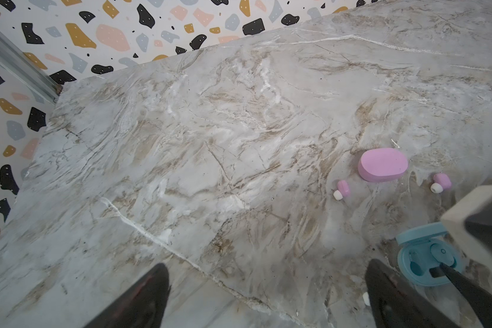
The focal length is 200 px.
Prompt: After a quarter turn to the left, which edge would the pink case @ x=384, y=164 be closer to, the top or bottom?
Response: top

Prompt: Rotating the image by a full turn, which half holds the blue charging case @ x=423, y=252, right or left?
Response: right

